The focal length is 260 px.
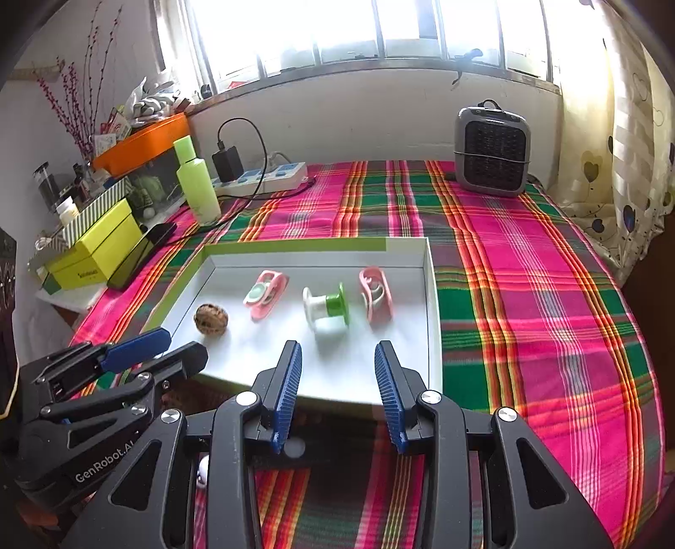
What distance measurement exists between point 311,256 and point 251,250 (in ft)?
0.220

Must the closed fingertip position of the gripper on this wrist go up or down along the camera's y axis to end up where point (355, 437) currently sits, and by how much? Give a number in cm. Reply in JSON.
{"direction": "down", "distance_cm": 6.1}

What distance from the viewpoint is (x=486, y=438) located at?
0.202 ft

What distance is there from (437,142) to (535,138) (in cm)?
26.3

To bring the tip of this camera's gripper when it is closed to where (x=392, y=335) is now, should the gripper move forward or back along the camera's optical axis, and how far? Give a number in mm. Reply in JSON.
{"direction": "forward", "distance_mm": 64}

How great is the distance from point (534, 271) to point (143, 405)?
324 millimetres

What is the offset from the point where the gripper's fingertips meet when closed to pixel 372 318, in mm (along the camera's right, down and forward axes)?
(29, -8, 79)

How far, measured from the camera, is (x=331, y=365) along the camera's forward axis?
184 millimetres

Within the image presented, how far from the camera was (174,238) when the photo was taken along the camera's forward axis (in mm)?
386

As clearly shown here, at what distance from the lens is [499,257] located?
0.235 m

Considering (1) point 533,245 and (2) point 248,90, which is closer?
(1) point 533,245

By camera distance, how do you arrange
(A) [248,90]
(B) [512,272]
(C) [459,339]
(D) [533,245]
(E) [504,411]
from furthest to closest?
(A) [248,90]
(D) [533,245]
(B) [512,272]
(C) [459,339]
(E) [504,411]

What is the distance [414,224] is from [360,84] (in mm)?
391

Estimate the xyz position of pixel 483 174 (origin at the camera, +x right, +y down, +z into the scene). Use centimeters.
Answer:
(21.7, -16.0, 31.2)

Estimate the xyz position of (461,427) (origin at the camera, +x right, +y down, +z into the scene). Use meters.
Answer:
(0.037, 0.042, 0.061)

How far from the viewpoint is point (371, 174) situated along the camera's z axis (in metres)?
0.430

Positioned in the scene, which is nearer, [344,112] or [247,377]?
[247,377]

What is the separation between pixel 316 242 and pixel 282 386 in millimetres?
172

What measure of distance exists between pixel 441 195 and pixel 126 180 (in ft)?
2.066

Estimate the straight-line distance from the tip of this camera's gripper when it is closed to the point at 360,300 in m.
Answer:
0.099

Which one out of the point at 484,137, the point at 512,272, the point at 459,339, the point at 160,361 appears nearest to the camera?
the point at 160,361

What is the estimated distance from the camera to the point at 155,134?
0.406m

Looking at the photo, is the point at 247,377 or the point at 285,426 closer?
the point at 285,426

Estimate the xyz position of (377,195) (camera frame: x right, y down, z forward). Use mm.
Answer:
(62, -130, 367)

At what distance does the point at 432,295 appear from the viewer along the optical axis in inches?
7.12

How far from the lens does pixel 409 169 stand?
42.9 centimetres

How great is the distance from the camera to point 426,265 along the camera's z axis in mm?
219
